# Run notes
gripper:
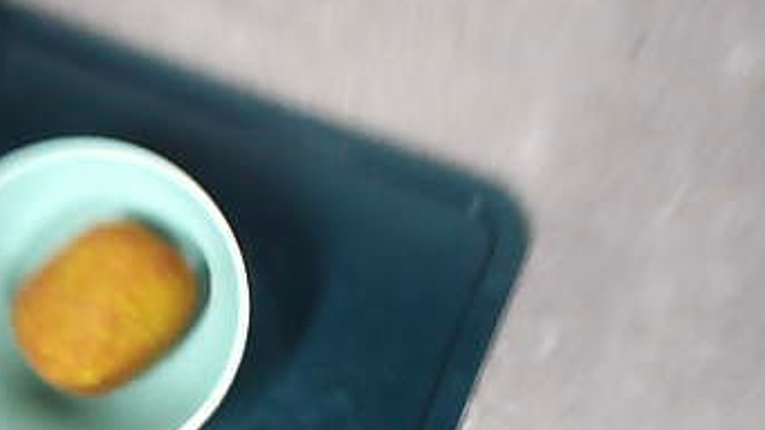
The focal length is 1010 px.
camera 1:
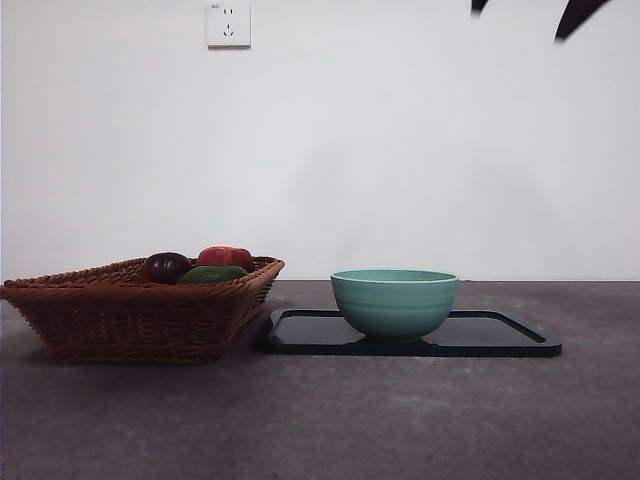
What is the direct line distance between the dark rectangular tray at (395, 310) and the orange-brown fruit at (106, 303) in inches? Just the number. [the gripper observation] 4.6
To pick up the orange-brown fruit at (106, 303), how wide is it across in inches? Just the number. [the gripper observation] 2.8
